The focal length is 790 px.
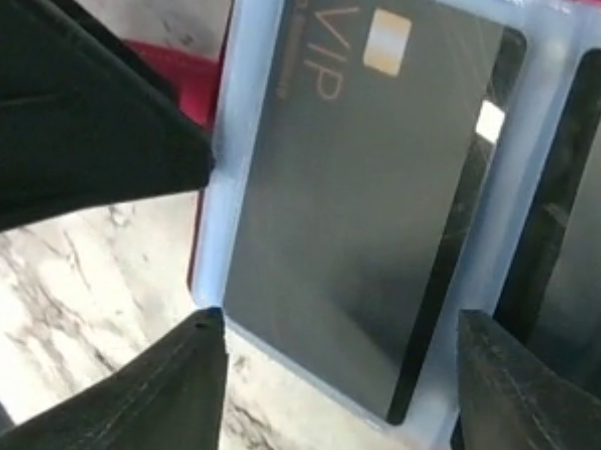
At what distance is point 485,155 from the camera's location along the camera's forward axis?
14.0 cm

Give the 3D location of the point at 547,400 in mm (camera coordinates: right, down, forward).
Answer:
(30, 21, 93)

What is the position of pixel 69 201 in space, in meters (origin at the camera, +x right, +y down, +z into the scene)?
(-0.045, -0.005, 0.160)

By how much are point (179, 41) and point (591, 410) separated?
0.146m

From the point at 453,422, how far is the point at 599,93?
73mm

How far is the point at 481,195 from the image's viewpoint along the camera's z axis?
5.57 inches

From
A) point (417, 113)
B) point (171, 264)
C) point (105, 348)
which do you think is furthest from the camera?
point (105, 348)

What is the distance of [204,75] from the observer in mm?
196

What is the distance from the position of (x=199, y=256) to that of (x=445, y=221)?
0.227ft

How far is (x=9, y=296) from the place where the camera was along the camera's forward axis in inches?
11.26

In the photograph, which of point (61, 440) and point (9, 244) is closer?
point (61, 440)

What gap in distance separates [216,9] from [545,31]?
0.293 feet

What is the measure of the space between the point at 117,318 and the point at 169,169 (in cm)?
8.9

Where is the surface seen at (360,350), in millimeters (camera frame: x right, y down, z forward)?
(13, 27, 167)

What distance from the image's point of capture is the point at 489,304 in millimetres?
145

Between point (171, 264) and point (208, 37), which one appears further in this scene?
point (171, 264)

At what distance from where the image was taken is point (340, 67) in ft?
0.512

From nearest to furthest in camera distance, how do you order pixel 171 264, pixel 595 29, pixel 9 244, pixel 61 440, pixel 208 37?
pixel 61 440
pixel 595 29
pixel 208 37
pixel 171 264
pixel 9 244

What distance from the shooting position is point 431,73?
0.472 feet

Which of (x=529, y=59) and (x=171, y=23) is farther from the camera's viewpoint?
(x=171, y=23)

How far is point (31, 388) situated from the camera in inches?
11.37

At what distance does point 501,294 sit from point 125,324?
0.134 metres

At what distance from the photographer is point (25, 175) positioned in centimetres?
15.5
